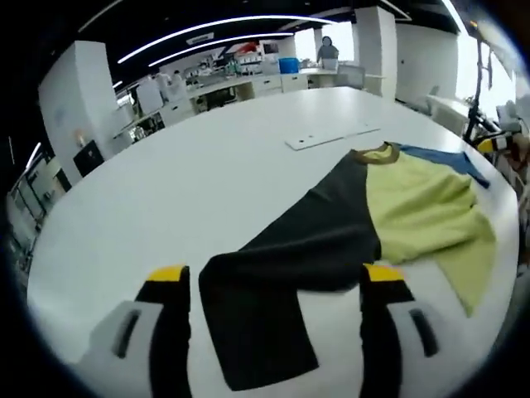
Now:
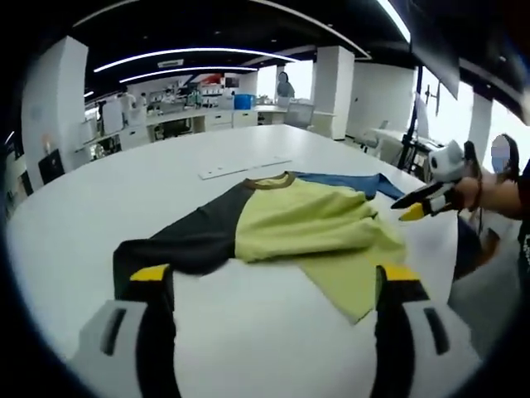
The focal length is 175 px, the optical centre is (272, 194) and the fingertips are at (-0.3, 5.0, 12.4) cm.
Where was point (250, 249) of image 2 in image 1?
[399, 248]
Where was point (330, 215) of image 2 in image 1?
[445, 200]
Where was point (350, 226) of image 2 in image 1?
[467, 215]
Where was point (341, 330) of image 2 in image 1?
[463, 324]
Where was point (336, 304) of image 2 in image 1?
[462, 300]
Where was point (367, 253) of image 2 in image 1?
[474, 245]
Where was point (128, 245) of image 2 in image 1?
[227, 263]
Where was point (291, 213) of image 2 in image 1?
[419, 197]
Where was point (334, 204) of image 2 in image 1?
[450, 187]
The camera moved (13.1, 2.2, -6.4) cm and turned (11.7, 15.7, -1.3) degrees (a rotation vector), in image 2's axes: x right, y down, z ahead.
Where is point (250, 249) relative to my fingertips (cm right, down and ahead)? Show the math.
Match in image 1: (399, 248)
Lens distortion: too large to triangulate
Depth by eye ~ 24.1 cm
Right of the camera ~ -3.1 cm
Down from the camera ~ 7.9 cm
From the fingertips = (right, down, depth) - fingertips = (-3.1, 7.9, 24.1) - (-0.3, 5.0, 12.4) = (-2.8, 2.9, 11.7) cm
Between the fingers? no
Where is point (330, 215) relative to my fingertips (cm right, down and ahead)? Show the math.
Match in image 1: (445, 200)
Lens distortion: too large to triangulate
Depth by eye ~ 31.9 cm
Right of the camera ~ 11.0 cm
Down from the camera ~ 4.1 cm
From the fingertips = (right, down, depth) - fingertips = (11.0, 4.1, 31.9) - (-0.3, 5.0, 12.4) = (11.3, -0.9, 19.5) cm
Between the fingers? no
